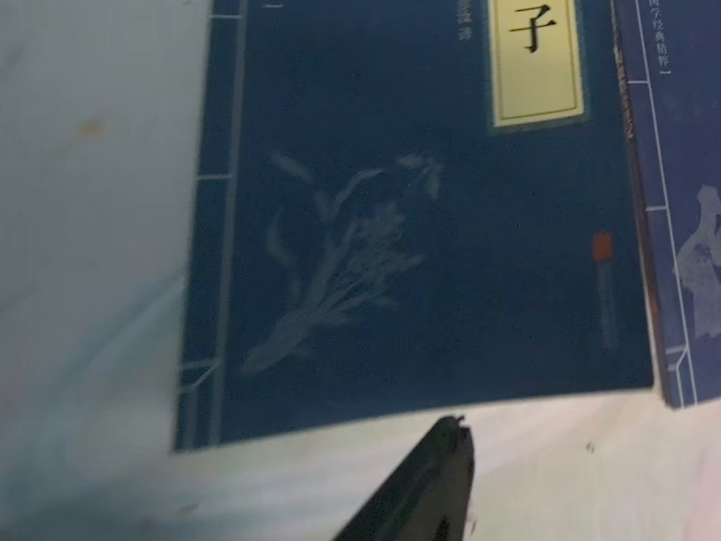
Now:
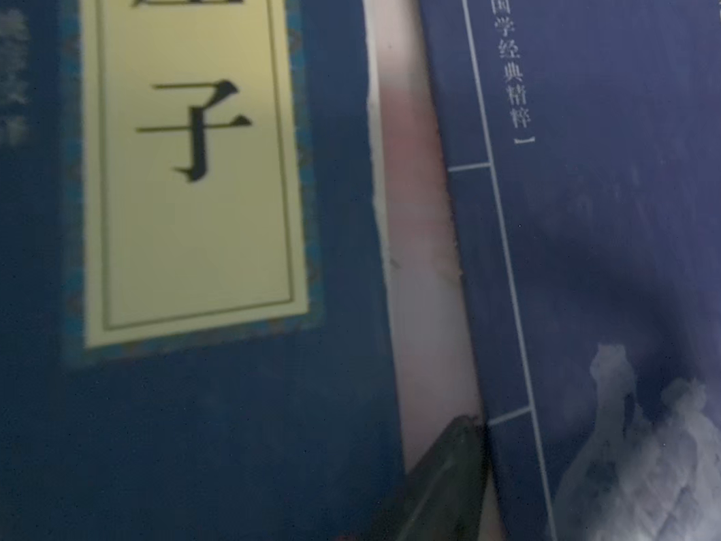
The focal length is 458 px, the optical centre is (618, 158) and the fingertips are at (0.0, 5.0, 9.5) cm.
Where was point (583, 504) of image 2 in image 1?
[692, 263]
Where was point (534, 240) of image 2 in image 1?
[669, 124]
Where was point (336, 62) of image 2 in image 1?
[595, 0]
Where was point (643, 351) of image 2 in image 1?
out of view
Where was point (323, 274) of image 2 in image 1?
[589, 96]
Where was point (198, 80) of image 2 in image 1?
[533, 6]
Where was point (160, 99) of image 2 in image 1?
[518, 16]
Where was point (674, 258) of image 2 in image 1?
out of view
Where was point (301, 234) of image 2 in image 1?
[579, 74]
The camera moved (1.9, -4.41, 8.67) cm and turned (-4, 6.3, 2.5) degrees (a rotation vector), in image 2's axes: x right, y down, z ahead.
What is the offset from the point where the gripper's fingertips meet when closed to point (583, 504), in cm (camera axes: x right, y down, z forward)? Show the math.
In image 1: (692, 263)
Lens distortion: small
Without the rotation = (692, 263) rotated by (4, -6.3, -2.5) degrees = (644, 227)
Disparity in y = 227 - 504 = -277 px
Pixels from centre = 227 - 158 = 69 px
Depth = (focal length * move down - pixels from centre * move ahead) / disparity = (458 * (-4.41) - 69 * 8.67) / (-277) = (-2019.78 - 598.23) / (-277) = -2618.01 / (-277) = 9.5 cm
Right of the camera ~ -0.7 cm
Down from the camera ~ 6.7 cm
From the fingertips = (right, down, depth) - fingertips = (-0.7, 6.7, 9.5) - (0.0, 5.0, 9.5) = (-0.7, 1.7, 0.0) cm
Would closing now pinch that exact spot? maybe
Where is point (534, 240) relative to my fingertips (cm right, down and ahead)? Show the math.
In image 1: (669, 124)
Lens distortion: small
Without the rotation = (669, 124) rotated by (4, -6.3, -2.5) degrees = (616, 91)
Disparity in y = 91 - 240 = -149 px
Pixels from centre = 91 - 158 = -67 px
Depth = (focal length * move down - pixels from centre * move ahead) / disparity = (458 * (-4.41) - (-67) * 8.67) / (-149) = (-2019.78 - (-580.89)) / (-149) = -1438.89 / (-149) = 9.7 cm
Right of the camera = (x - centre x) * depth / focal length = (534 - 618) * 9.7 / 458 = -1.8 cm
Down from the camera = (y - centre y) * depth / focal length = (240 - 158) * 9.7 / 458 = 1.7 cm
From the fingertips = (right, down, depth) - fingertips = (-1.8, 1.7, 9.7) - (0.0, 5.0, 9.5) = (-1.8, -3.3, 0.2) cm
Would closing now pinch that exact spot? no
